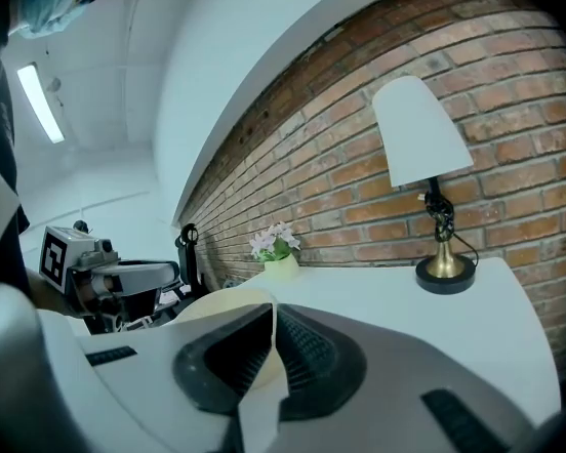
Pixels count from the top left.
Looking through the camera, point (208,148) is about 724 millimeters away.
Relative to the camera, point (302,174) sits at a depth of 519 millimeters.
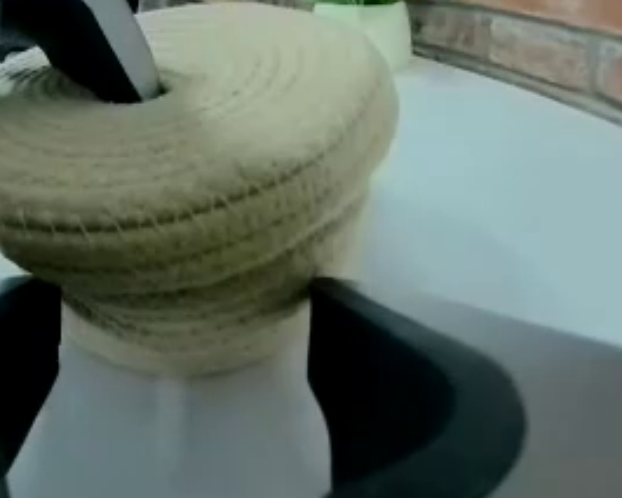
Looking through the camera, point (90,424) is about 124 millimeters away.
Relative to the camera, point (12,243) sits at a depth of 68 millimeters.
